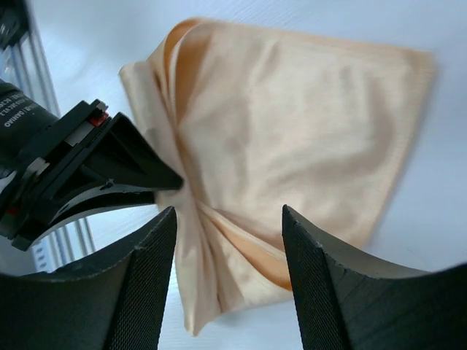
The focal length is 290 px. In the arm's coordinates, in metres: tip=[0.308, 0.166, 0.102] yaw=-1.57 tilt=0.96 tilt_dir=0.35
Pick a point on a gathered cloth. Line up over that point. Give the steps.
Gathered cloth: at (306, 131)
Going straight down, the gripper lands at: (278, 202)
Error right in the picture ≈ 0.024 m
Error up in the picture ≈ 0.055 m
Picture right, in the arm's axes = (cos(yaw), sin(yaw)) = (cos(-1.57), sin(-1.57)) = (0.001, -1.000)
Picture up, in the arm's axes = (-sin(yaw), cos(yaw)) = (1.000, 0.001)
Move = error right * picture right + error up * picture up = 0.024 * (0.001, -1.000) + 0.055 * (1.000, 0.001) = (0.055, -0.024) m
Target = tip + move = (0.308, 0.166) + (0.055, -0.024) = (0.363, 0.142) m
Length of the move = sqrt(0.055^2 + (-0.024)^2) = 0.060 m
Lined up before the move (within 0.02 m)? 0.060 >= 0.02, so no
